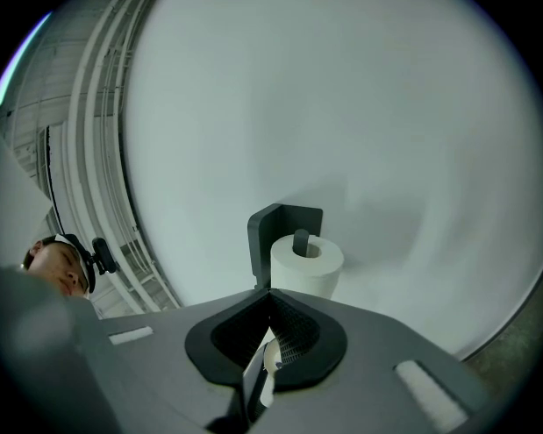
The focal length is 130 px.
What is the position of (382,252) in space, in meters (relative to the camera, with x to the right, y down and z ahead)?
(0.207, 0.064, 0.199)

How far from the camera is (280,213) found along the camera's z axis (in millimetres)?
239

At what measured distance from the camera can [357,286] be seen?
0.248m

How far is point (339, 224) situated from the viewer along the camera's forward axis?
0.217 metres

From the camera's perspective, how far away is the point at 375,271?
8.62 inches

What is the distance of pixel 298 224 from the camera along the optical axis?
0.786 feet

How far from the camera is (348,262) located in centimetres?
23.6

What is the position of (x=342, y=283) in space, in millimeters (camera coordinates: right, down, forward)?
(161, 150, 260)

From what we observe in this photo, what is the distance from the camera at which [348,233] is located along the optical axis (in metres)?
0.216

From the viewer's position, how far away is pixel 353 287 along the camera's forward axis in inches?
9.93

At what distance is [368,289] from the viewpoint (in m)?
0.239

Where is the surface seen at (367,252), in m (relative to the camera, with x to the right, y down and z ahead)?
(0.180, 0.065, 0.213)
